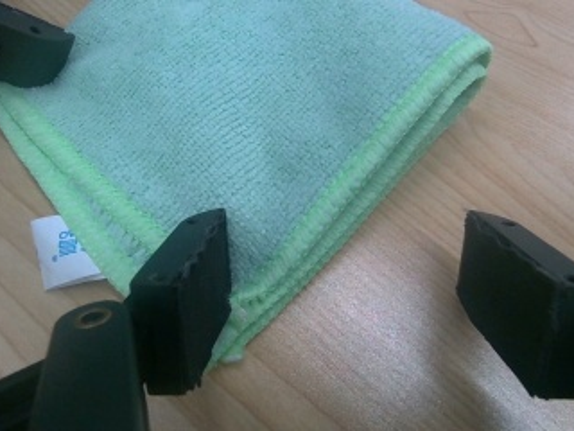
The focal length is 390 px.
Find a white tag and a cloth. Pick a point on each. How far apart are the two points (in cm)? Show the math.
White tag: pixel (67, 266), depth ≈ 10.2 cm
Cloth: pixel (260, 108), depth ≈ 9.9 cm
Difference across the image ≈ 6.6 cm
Depth difference = 10.2 - 9.9 = 0.3 cm
Straight-line distance = √(difference across the image² + depth difference²) = √(6.6² + 0.3²) = 6.6 cm
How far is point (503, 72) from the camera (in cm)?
14.3
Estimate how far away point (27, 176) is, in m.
0.126
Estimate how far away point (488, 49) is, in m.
0.098
